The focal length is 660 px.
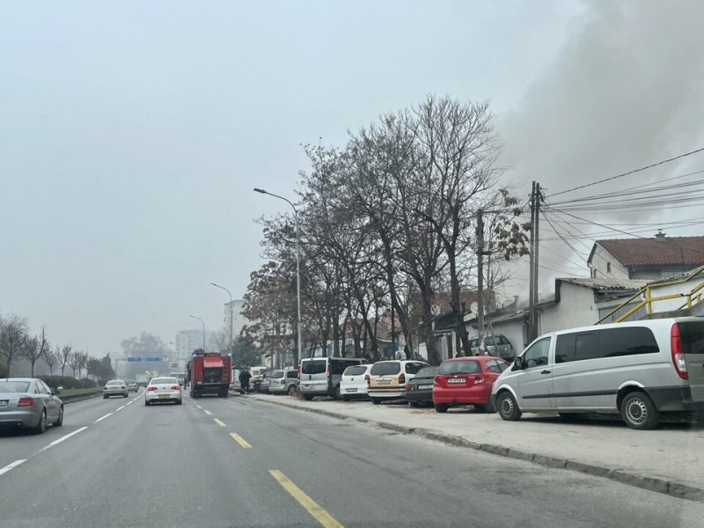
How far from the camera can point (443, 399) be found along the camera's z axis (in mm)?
18188

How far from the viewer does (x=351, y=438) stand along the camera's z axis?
13.4 meters

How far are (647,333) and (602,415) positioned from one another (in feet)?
10.6

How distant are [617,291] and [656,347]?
16.0 metres

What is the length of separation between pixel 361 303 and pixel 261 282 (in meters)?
16.1

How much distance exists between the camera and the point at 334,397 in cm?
3089

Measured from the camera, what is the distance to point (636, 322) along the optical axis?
12.2m

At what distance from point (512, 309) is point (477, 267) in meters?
10.0

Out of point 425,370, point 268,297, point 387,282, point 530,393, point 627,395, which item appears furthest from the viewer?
point 268,297

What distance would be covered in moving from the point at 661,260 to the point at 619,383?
3256 centimetres

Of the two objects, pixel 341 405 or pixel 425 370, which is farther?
pixel 341 405

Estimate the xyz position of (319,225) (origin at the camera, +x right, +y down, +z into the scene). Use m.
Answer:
(-1.73, -2.07, 35.50)

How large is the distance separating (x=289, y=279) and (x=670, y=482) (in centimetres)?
3595

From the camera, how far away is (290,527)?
595cm

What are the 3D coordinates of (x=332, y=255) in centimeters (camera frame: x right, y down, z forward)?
(-106, -45, 3531)

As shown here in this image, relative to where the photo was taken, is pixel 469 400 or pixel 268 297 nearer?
pixel 469 400

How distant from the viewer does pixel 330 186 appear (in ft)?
111

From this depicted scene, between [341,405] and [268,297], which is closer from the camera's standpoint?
[341,405]

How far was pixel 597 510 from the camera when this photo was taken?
650 cm

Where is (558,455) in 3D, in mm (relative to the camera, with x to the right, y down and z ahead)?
(2980, 2764, 9492)

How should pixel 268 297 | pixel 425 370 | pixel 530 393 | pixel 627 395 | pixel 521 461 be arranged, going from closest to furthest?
1. pixel 521 461
2. pixel 627 395
3. pixel 530 393
4. pixel 425 370
5. pixel 268 297

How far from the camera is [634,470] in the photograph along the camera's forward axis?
8047mm

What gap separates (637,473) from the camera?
7.81m
